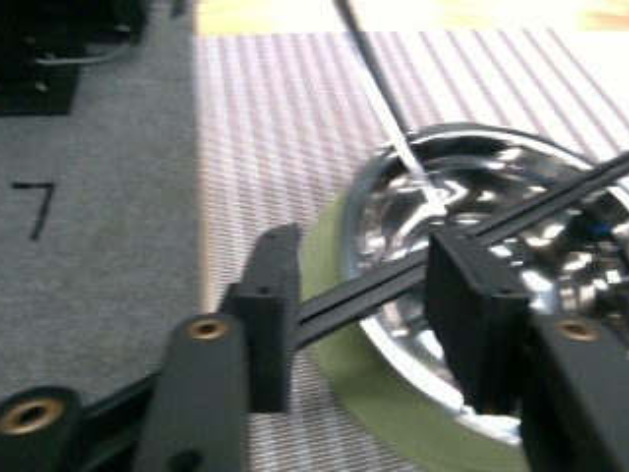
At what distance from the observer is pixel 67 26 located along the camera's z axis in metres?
1.310

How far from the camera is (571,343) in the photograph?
64 mm

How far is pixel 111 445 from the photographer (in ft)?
0.201

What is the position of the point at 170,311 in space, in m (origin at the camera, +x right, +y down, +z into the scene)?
(-0.290, 0.153, 0.863)

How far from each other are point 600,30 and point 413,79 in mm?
201

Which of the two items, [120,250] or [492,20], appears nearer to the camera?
[492,20]

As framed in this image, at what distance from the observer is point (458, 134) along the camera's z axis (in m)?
0.190

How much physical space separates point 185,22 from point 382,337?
154.7 centimetres

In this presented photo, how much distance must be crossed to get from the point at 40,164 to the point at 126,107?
267 mm

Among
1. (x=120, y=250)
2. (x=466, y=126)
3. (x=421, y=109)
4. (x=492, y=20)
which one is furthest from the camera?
(x=120, y=250)

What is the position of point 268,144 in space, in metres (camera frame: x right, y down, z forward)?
(-0.026, -0.053, 0.246)

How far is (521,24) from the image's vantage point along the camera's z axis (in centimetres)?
35.3

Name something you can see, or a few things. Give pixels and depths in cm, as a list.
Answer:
- shiny steel bowl [539,244]: 20.2 cm

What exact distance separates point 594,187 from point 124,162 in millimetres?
1076

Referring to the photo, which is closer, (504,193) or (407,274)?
(407,274)

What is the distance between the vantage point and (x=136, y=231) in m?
0.958

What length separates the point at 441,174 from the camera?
197 millimetres

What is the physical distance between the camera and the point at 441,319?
9.1 cm
